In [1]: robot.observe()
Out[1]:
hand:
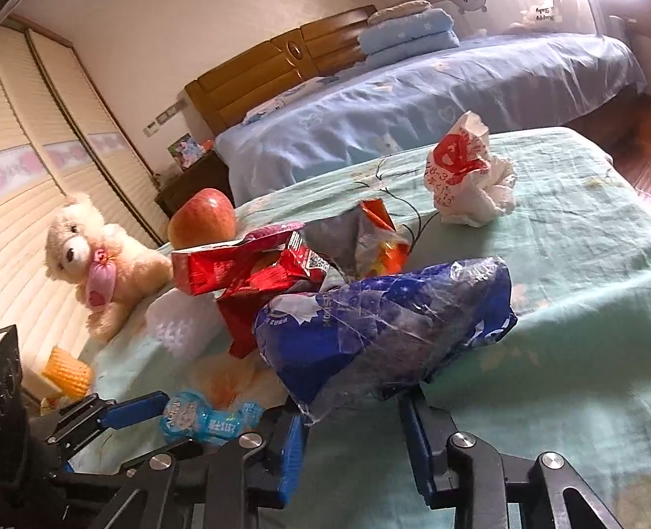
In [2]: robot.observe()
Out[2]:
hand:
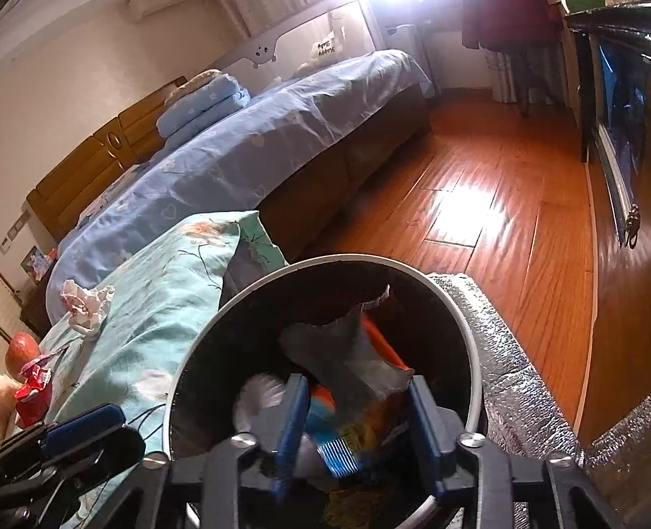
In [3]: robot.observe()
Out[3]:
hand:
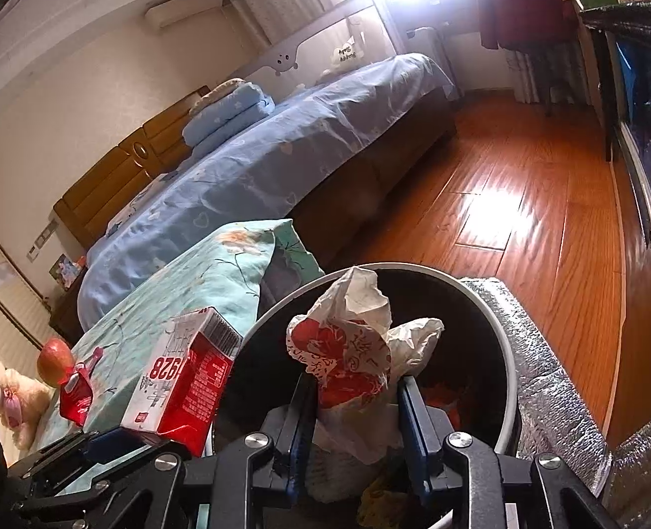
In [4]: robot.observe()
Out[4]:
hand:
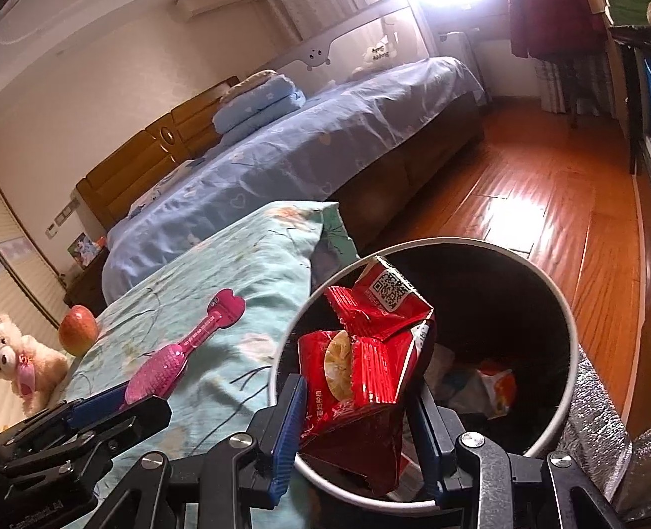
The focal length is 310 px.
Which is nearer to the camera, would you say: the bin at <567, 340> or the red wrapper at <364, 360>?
red wrapper
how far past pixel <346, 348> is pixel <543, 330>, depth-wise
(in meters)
0.050
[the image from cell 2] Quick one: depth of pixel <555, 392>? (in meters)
0.435
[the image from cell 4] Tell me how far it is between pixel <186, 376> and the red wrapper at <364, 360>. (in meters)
0.194
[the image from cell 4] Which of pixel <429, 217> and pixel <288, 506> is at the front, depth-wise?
pixel <288, 506>
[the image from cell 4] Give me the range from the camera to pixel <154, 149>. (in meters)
2.221
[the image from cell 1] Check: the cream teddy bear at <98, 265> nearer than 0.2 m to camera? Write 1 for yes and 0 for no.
0
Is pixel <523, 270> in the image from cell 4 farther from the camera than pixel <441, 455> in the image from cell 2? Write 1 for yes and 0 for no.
1
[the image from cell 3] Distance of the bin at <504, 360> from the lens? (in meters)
0.129
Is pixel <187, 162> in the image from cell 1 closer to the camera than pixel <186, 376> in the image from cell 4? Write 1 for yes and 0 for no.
0
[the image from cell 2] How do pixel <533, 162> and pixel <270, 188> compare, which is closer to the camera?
pixel <270, 188>
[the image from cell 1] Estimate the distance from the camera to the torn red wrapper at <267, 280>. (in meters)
0.171
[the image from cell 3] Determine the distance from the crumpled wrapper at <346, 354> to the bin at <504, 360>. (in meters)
0.091
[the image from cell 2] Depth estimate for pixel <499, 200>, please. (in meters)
0.920
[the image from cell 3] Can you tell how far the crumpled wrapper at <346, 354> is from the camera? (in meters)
0.093
